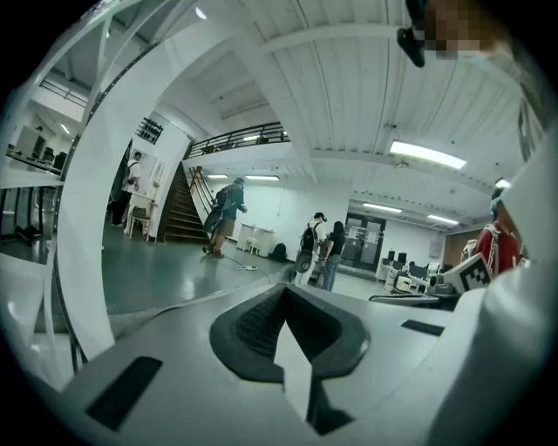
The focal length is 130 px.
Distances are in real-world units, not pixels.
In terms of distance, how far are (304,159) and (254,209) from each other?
2384mm

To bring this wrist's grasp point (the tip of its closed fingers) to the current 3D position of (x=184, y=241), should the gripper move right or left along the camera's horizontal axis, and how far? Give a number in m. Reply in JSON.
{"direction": "left", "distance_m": 2.094}

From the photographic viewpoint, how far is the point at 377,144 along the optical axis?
170.7 centimetres

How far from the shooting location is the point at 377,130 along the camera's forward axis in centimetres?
143.9

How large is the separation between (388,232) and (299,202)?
4210mm

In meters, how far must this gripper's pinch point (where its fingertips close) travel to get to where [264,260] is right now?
3.14

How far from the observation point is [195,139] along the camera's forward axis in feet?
16.94

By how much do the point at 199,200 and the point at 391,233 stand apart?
24.317 feet

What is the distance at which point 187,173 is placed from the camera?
4441 mm

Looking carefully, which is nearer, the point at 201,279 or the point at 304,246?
the point at 201,279

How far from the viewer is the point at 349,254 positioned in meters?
5.27

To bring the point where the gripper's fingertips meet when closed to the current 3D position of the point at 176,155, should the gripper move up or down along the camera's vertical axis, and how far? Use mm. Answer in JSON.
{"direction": "up", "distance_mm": 1268}

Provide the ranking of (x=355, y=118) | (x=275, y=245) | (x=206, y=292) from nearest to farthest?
(x=206, y=292) → (x=355, y=118) → (x=275, y=245)

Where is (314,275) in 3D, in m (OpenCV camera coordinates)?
(0.812, 1.300, 2.986)

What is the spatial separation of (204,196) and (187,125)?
424.0 centimetres

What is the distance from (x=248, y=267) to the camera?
2188mm

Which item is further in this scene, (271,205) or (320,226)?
(271,205)

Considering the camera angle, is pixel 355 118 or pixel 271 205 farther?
pixel 271 205

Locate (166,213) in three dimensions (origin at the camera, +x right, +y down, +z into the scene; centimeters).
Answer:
(-206.4, -14.6, 195.5)

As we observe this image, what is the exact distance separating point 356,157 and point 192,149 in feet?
21.40

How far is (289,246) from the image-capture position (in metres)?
3.61

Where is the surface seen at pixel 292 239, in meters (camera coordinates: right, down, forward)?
(0.332, 0.480, 3.613)

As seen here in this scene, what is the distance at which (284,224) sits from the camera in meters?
3.78

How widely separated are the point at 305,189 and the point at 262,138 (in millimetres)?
1906

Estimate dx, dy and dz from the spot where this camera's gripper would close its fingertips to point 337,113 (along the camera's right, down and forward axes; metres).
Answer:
(0.795, -1.577, 1.340)

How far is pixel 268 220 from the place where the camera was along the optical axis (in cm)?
400.9

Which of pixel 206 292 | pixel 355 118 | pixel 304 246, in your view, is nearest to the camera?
pixel 206 292
